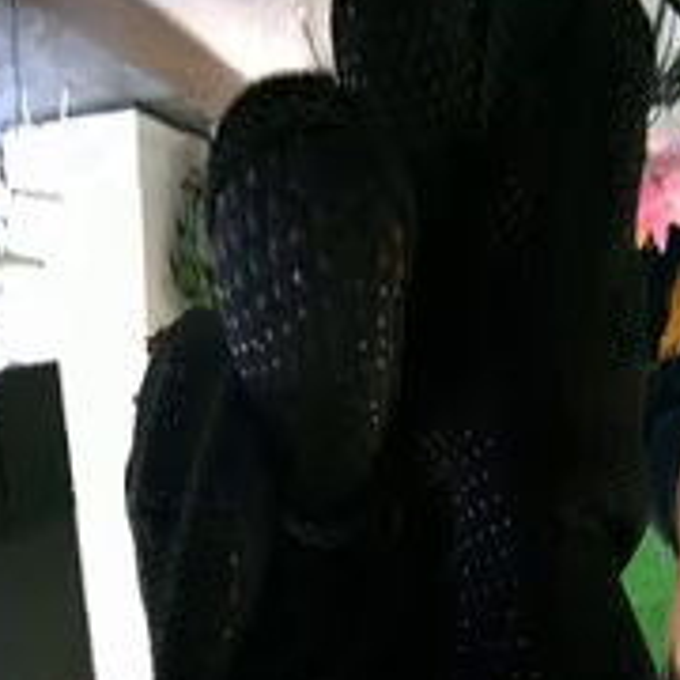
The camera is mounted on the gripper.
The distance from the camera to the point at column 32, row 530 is 0.66 metres.
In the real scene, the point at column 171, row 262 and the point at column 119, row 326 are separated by 0.37 metres, point to point.
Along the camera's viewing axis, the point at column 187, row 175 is 2.84 metres out.
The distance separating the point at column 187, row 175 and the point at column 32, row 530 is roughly 2.37 metres.
